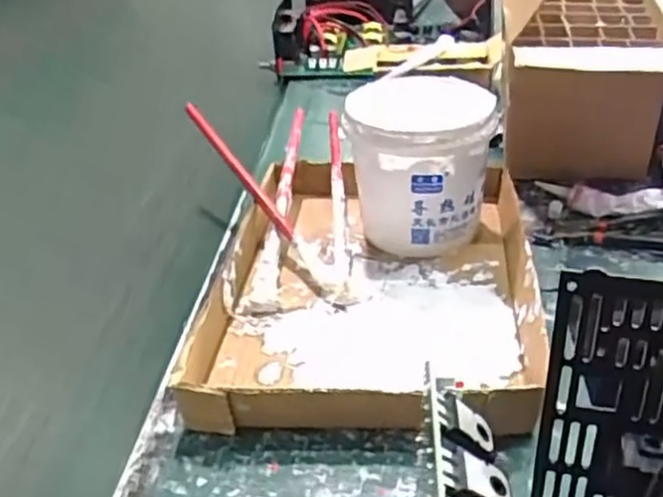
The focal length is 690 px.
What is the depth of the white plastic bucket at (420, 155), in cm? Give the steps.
Endpoints: (420, 75), (420, 258)
True span ≈ 15.8 cm
Span in pixels = 258 - 75 = 183 px
Distance = focal length · true span / span in pixels = 690 · 15.8 / 183 = 59.6 cm
